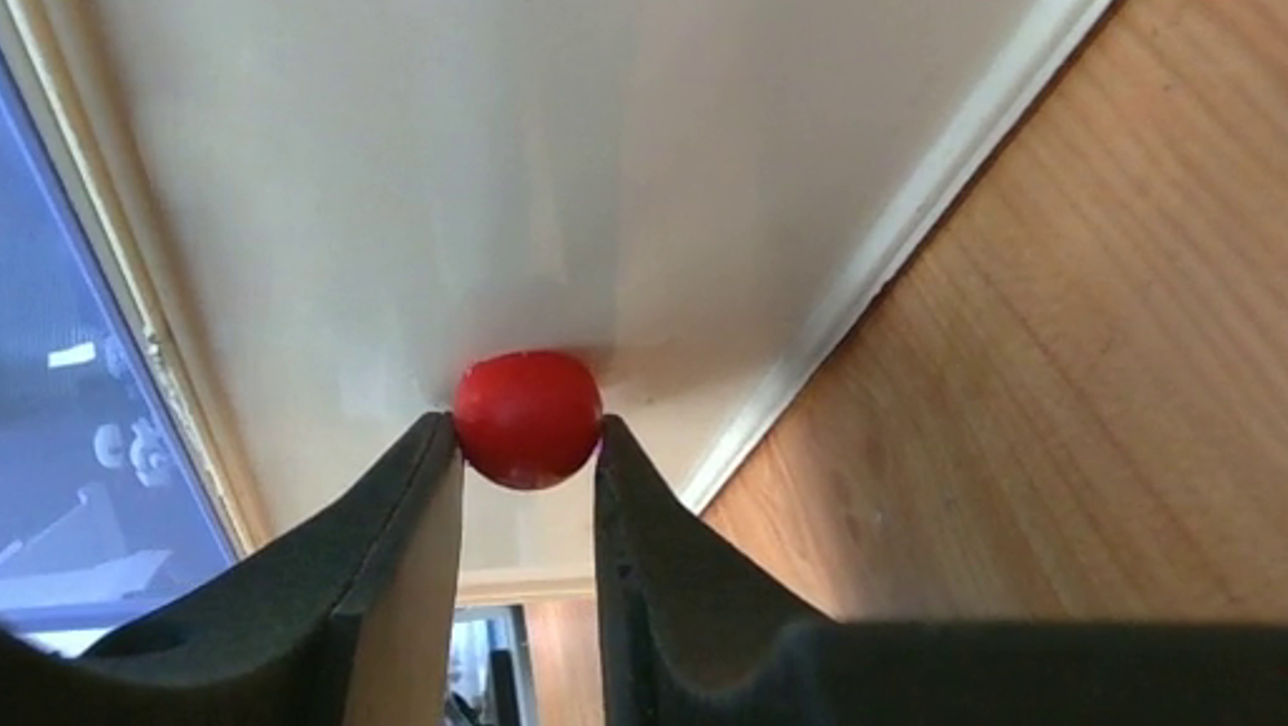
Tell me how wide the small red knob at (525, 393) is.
1.7 cm

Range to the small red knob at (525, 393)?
13.0 cm

